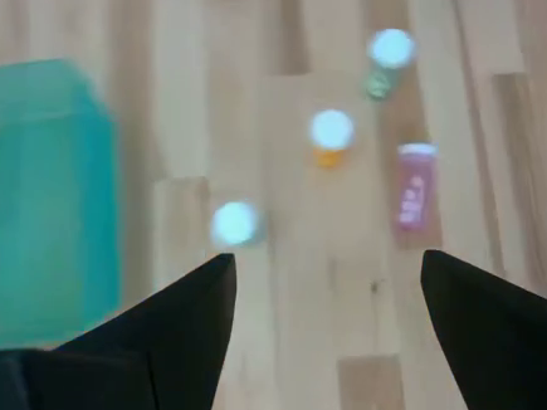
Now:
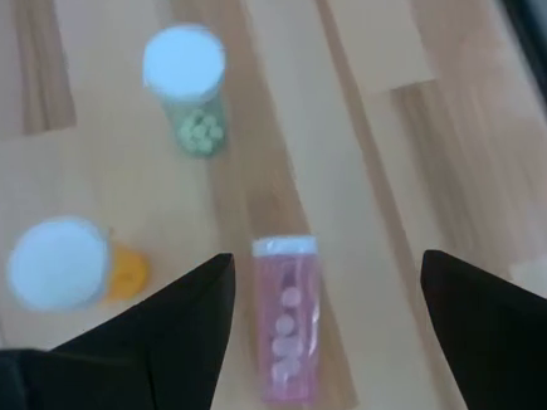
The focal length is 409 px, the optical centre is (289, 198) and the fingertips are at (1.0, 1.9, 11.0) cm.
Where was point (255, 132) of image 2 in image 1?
[408, 89]
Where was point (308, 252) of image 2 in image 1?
[430, 154]
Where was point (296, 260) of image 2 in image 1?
[421, 163]
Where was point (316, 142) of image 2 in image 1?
[442, 99]
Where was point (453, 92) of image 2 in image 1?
[536, 86]
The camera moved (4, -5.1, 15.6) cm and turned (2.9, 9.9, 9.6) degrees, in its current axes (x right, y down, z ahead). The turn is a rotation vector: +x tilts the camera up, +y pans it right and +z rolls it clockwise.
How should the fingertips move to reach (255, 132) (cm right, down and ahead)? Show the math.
In image 1: (408, 89)
Lens distortion: small
Corrected for the turn = (408, 89) rotated by (-2.9, -9.9, -9.6) degrees = (317, 102)
Shift in x = 317 - 255 = 62 px
Pixels from centre = 317 - 289 = 28 px
Depth = (focal length * move right - pixels from centre * move ahead) / shift = (409 * 4 - 28 * 15.6) / 62 = (1636 - 436.8) / 62 = 1199.2 / 62 = 19.3 cm
Right of the camera = (x - centre x) * depth / focal length = (255 - 289) * 19.3 / 409 = -1.6 cm
Down from the camera = (y - centre y) * depth / focal length = (132 - 198) * 19.3 / 409 = -3.1 cm
Offset = (right, down, depth) - fingertips = (-1.6, -3.1, 19.3) - (1.0, 1.9, 11.0) = (-2.6, -5.0, 8.3) cm
Between the fingers? no
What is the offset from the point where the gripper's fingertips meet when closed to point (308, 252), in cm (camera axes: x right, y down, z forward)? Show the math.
In image 1: (430, 154)
Lens distortion: small
Corrected for the turn = (430, 154) rotated by (-2.9, -9.9, -9.6) degrees = (347, 160)
Shift in y = 160 - 252 = -92 px
Pixels from centre = 160 - 198 = -38 px
Depth = (focal length * move down - pixels from centre * move ahead) / shift = (409 * (-5.1) - (-38) * 15.6) / (-92) = (-2085.9 - (-592.8)) / (-92) = -1493.1 / (-92) = 16.2 cm
Right of the camera = (x - centre x) * depth / focal length = (308 - 289) * 16.2 / 409 = 0.8 cm
Down from the camera = (y - centre y) * depth / focal length = (252 - 198) * 16.2 / 409 = 2.1 cm
Offset = (right, down, depth) - fingertips = (0.8, 2.1, 16.2) - (1.0, 1.9, 11.0) = (-0.2, 0.2, 5.2) cm
Between the fingers? no
